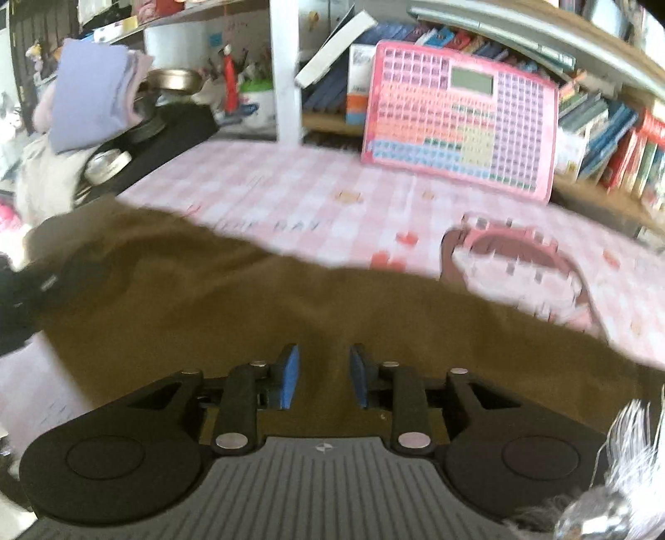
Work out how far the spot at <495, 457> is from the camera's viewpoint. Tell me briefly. Estimated at 4.7 cm.
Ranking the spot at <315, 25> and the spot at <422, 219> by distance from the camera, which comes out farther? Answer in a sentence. That's the spot at <315, 25>.
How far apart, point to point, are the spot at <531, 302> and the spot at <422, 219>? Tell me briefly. About 15.8 cm, straight-line.
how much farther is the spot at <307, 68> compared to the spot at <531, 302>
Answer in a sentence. It's 15.8 cm deeper.
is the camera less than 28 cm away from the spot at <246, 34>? Nope
